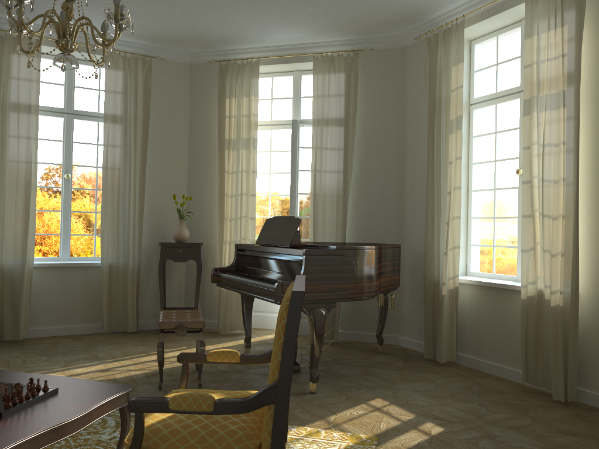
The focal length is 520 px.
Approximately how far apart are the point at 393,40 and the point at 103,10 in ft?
10.6

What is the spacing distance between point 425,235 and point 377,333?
1191mm

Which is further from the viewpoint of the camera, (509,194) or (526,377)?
(509,194)

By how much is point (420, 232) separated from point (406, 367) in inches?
60.1

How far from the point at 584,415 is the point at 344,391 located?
5.80ft

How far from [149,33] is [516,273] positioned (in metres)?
4.87

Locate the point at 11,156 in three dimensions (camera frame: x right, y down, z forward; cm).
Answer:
(-319, -75, 576)

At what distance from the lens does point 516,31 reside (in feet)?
16.8

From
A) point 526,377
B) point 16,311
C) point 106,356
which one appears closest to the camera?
point 526,377

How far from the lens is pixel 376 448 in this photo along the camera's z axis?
3119mm

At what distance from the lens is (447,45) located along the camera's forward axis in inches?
206

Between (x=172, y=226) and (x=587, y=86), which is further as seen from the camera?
(x=172, y=226)

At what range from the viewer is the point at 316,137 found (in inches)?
242

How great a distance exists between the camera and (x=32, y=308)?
6001mm

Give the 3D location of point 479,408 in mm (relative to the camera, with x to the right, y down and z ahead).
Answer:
(1353, 1380, 3890)

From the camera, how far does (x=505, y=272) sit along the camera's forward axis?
16.9ft

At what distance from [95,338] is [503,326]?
4.46 metres

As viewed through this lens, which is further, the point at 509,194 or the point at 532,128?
the point at 509,194

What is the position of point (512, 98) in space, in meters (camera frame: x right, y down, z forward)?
(2.10, -1.24, 5.11)

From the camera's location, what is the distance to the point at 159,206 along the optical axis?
670 cm

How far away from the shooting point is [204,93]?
6830 mm

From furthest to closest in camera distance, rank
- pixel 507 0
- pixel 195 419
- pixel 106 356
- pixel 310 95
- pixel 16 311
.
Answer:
pixel 310 95 > pixel 16 311 > pixel 106 356 > pixel 507 0 > pixel 195 419

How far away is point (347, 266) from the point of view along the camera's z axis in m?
4.25
